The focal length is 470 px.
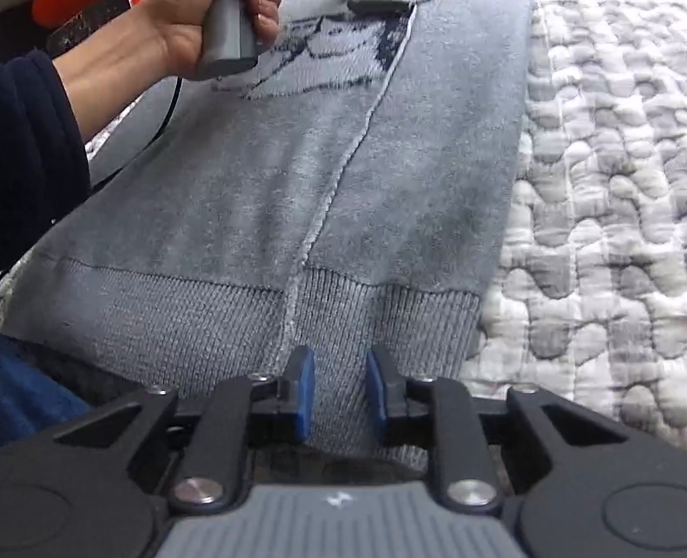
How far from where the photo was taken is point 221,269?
0.218m

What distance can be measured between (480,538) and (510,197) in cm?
15.9

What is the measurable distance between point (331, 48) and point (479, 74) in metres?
0.142

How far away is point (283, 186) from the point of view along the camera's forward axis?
24.5 cm

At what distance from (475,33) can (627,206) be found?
0.549 feet

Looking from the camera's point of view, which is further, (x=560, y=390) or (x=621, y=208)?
(x=621, y=208)

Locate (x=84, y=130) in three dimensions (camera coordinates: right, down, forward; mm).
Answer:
(-150, -84, 229)

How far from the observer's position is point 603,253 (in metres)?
0.164

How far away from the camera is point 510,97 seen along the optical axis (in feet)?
0.713

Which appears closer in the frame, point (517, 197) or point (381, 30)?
point (517, 197)

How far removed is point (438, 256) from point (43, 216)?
21.0 cm

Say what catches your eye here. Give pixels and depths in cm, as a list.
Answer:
- grey knit sweater (333, 174): 23.5 cm
- grey-and-white quilt (646, 174): 17.5 cm

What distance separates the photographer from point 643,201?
0.550ft

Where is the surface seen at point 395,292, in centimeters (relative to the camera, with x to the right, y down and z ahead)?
(2.0, 0.5, 17.8)

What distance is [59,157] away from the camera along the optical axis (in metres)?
0.209

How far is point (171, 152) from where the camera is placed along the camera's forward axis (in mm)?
313

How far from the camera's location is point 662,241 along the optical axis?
0.155 m

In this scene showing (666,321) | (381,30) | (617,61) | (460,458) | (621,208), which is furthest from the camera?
(381,30)
